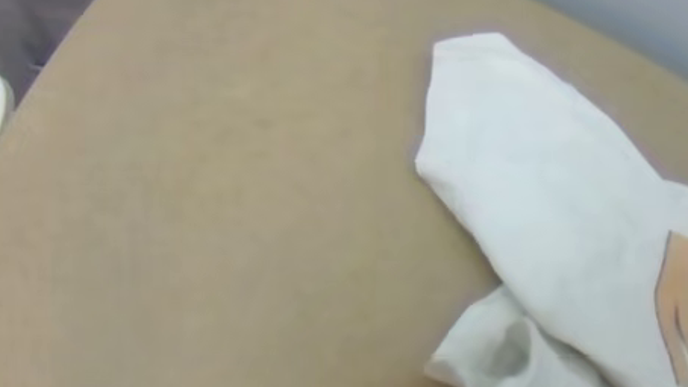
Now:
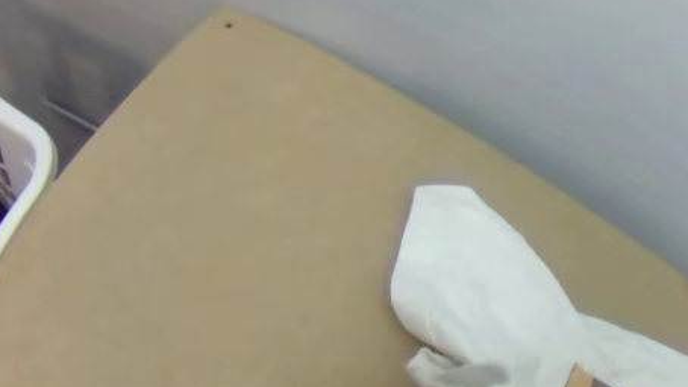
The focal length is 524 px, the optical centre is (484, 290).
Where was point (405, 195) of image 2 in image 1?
[422, 55]
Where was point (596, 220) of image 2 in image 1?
[659, 71]
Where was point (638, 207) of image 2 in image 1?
out of view
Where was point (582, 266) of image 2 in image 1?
[651, 123]
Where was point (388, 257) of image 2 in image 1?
[411, 129]
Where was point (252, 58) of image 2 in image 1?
out of view
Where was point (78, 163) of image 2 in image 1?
[32, 96]
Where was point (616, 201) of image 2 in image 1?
[678, 48]
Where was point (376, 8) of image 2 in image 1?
out of view
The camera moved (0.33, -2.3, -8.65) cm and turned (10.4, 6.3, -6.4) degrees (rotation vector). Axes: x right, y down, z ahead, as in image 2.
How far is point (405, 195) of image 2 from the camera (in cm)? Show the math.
Match in image 1: (422, 55)
Lens distortion: too large to triangulate
Estimated depth: about 43.7 cm
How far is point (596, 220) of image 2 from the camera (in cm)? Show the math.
Match in image 1: (659, 71)
Lens distortion: too large to triangulate
Estimated depth: about 53.3 cm
